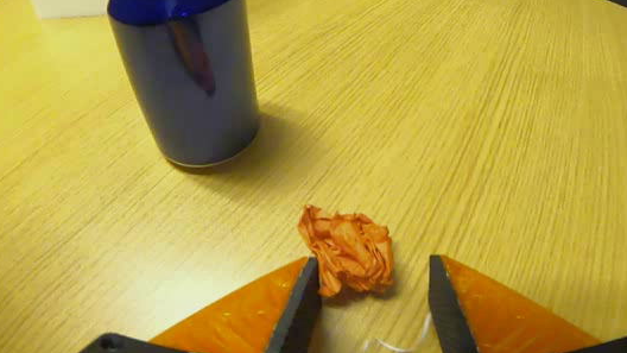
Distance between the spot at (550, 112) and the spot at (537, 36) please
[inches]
5.4 in
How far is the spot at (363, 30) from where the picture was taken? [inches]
12.3 in
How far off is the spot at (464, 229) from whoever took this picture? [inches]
7.3 in
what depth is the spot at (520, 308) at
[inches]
4.1 in
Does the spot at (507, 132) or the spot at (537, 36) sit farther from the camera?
The spot at (537, 36)
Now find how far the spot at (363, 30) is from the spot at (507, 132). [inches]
6.4 in
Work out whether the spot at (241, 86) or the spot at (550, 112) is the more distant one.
The spot at (550, 112)
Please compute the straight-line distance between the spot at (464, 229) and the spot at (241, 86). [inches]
5.4 in
